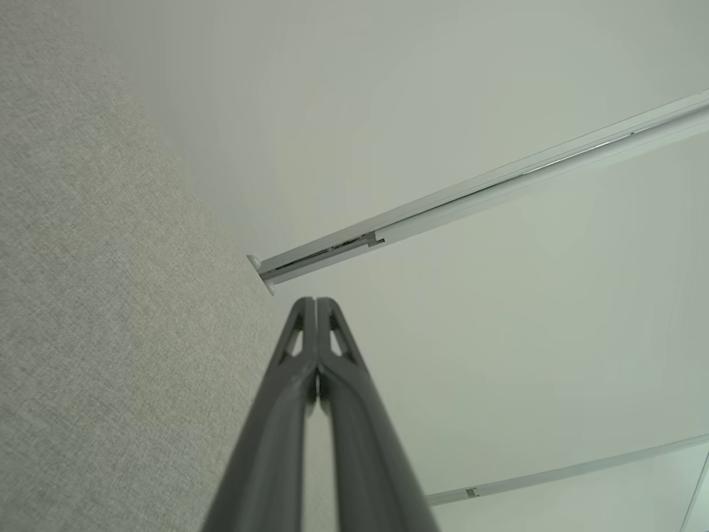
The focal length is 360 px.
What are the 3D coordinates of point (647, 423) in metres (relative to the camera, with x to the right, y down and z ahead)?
(0.856, 0.462, 1.081)

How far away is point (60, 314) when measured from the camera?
0.512 feet

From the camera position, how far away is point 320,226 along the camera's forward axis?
74.2cm

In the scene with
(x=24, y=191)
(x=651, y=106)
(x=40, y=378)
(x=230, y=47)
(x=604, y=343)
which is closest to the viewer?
(x=40, y=378)

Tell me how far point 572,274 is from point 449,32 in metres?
0.555

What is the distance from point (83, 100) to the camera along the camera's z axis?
0.234 m

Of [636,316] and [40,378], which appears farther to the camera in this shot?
[636,316]

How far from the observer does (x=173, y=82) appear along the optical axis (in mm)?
594

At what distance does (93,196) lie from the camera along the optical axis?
20.6 centimetres

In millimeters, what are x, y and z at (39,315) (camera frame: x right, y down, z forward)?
(-140, 22, 146)

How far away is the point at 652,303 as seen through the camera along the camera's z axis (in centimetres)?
86.6

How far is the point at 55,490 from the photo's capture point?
0.125 metres

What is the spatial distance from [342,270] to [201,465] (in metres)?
0.607

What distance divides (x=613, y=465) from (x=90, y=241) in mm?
1469

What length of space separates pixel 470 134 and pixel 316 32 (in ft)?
1.019

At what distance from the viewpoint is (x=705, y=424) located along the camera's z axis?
3.467 ft

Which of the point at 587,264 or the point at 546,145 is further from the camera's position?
the point at 587,264

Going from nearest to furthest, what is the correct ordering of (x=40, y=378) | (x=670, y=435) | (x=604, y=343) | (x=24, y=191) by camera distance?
(x=40, y=378), (x=24, y=191), (x=604, y=343), (x=670, y=435)

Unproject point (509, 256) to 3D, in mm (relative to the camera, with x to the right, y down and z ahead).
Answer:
(326, -20, 795)

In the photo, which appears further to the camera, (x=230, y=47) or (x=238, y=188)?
(x=238, y=188)

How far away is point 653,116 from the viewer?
0.659 meters

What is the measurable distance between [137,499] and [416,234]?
669mm

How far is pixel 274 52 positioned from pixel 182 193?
0.379m
